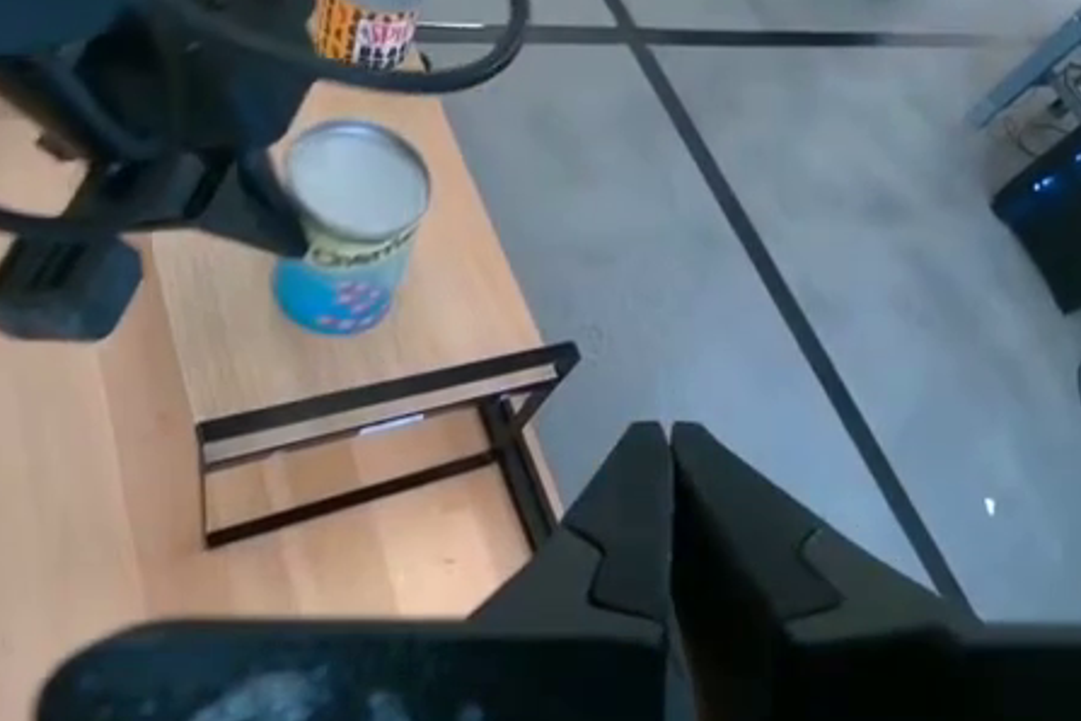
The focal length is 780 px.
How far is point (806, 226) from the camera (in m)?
2.26
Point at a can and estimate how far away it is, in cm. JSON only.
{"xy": [354, 168], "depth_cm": 36.4}
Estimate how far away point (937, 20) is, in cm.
327.6
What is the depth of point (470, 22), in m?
2.14
